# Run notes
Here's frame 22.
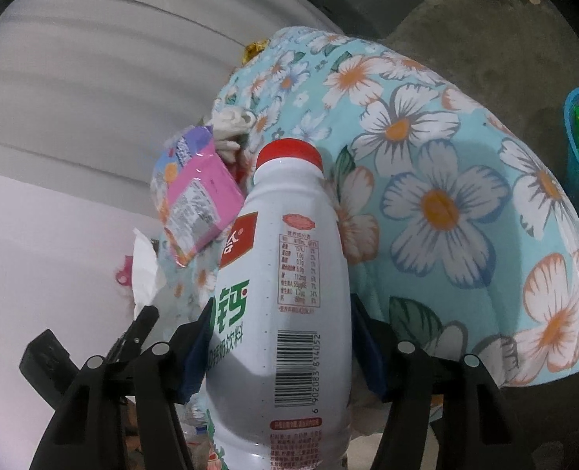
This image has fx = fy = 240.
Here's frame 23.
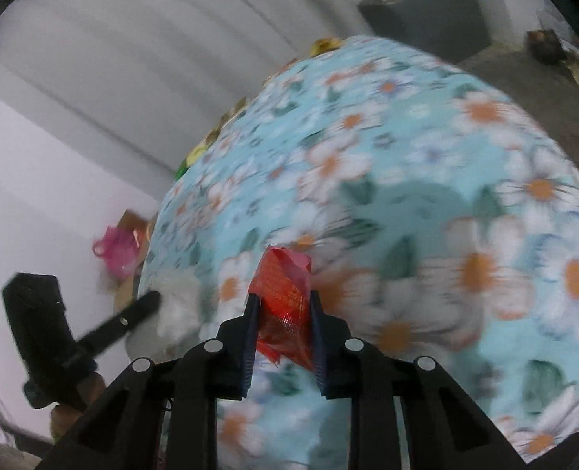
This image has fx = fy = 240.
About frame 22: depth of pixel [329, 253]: 0.101 meters
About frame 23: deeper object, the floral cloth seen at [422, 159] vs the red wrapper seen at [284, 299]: the floral cloth
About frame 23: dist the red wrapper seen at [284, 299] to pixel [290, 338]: 0.019 meters
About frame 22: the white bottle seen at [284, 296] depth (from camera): 0.085 meters
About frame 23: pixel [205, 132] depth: 1.085 meters
